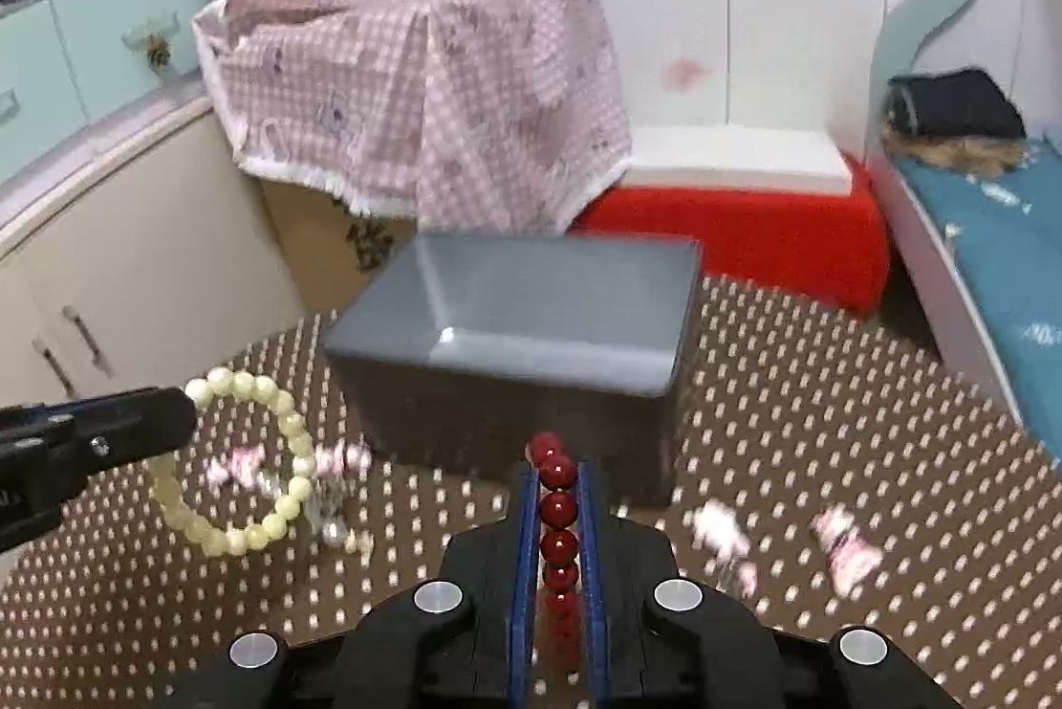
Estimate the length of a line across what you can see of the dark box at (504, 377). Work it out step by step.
True size ≈ 11.4 cm
Endpoints: (488, 477), (527, 237)
Apparent size = √((527 - 488)² + (477 - 237)²) = 243 px
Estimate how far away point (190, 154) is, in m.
0.830
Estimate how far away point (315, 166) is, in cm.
89.4
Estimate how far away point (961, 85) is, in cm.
103.1
